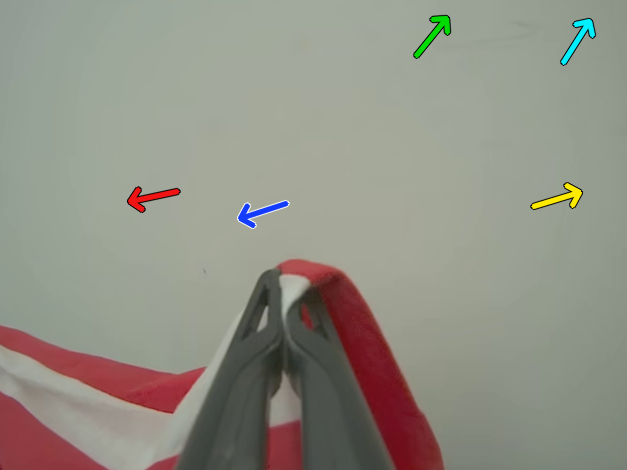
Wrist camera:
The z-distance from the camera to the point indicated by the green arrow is 451 mm.
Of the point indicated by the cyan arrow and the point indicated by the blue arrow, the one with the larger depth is the point indicated by the blue arrow.
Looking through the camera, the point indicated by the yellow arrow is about 451 mm away.
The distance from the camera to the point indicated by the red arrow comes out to 638 mm.
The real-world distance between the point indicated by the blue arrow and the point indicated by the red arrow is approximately 198 mm.
